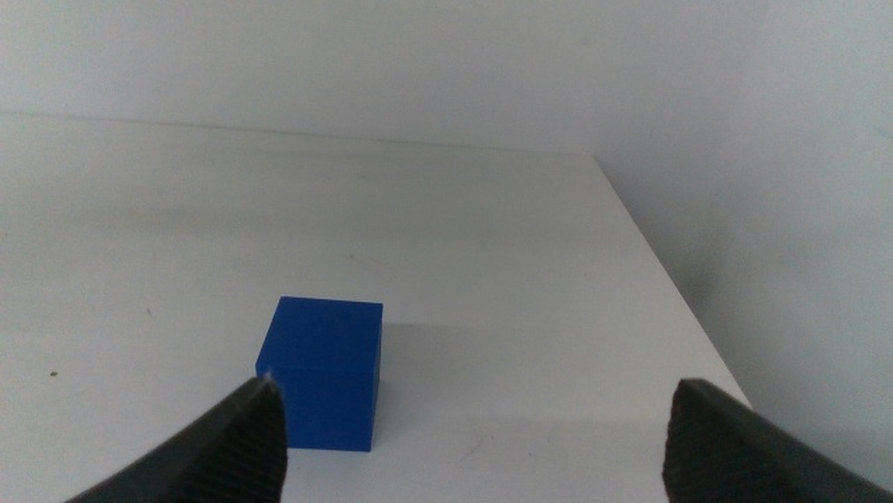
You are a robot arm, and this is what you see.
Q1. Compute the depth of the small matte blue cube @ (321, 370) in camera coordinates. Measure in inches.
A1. Approximately 10.5 inches.

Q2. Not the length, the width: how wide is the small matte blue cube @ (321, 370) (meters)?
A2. Looks like 0.053 meters.

